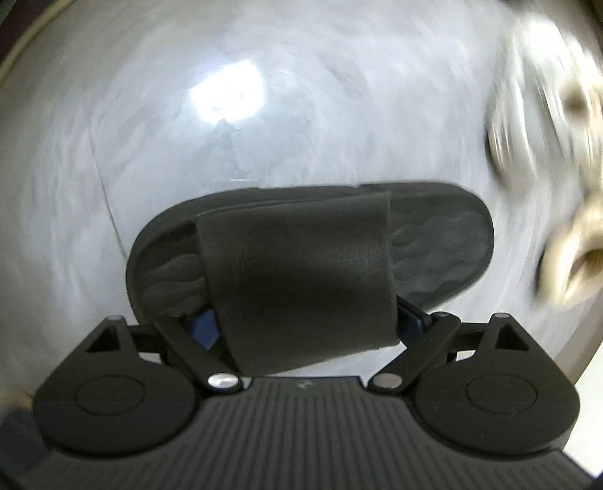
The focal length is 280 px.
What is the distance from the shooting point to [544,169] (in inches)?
8.28

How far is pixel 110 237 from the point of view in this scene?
0.17 m

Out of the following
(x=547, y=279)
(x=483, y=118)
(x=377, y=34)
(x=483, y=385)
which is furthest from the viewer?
(x=547, y=279)

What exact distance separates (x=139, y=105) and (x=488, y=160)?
32.3 cm

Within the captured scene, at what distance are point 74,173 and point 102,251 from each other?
67 millimetres

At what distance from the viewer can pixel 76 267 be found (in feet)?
0.56

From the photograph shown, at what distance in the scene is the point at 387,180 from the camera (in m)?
0.22

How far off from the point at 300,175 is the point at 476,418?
18.3 centimetres

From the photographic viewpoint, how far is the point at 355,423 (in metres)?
0.04

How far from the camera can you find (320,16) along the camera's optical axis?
0.597 ft

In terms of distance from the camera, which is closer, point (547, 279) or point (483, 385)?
point (483, 385)

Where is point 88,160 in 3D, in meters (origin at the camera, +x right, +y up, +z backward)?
(-0.166, 0.058, -0.160)

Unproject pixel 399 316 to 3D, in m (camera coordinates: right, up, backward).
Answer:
(0.042, -0.036, -0.118)

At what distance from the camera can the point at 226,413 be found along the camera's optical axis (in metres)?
0.05

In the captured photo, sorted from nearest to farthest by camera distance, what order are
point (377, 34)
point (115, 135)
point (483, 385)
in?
1. point (483, 385)
2. point (115, 135)
3. point (377, 34)

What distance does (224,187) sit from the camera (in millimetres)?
189

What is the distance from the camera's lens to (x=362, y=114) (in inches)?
8.01

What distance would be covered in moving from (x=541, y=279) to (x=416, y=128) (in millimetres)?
302

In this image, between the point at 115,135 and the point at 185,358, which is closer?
the point at 185,358

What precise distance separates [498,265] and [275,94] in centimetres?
28.9

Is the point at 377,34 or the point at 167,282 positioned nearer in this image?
the point at 167,282

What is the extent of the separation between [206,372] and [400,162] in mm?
209

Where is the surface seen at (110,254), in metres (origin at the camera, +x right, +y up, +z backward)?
(-0.151, -0.014, -0.177)
